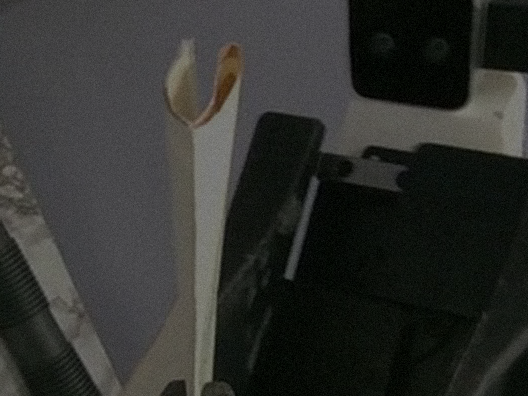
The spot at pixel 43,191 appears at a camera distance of 78.9 cm.
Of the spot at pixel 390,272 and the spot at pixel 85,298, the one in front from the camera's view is the spot at pixel 390,272.
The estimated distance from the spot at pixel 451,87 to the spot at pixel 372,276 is 6.7 cm.
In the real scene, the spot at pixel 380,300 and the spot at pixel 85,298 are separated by 61.1 cm, point to point.
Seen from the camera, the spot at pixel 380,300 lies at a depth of 24.2 cm.
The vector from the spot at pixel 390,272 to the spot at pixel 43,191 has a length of 60.5 cm.
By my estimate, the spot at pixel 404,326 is 23.9 cm from the camera.
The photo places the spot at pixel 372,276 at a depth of 24.6 cm.
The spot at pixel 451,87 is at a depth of 26.2 cm.
